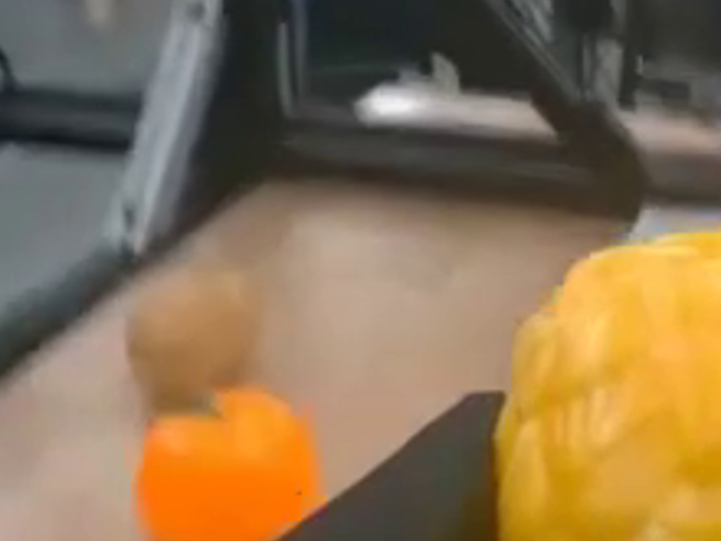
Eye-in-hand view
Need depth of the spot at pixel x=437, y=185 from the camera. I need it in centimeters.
60.6 centimeters
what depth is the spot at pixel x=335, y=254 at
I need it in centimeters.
54.4 centimeters
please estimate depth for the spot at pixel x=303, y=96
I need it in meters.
0.643 meters
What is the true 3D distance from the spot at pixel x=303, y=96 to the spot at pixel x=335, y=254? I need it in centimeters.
13.7 centimeters
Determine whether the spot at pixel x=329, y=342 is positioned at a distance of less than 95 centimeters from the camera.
yes
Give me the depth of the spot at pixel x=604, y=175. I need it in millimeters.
573 millimeters
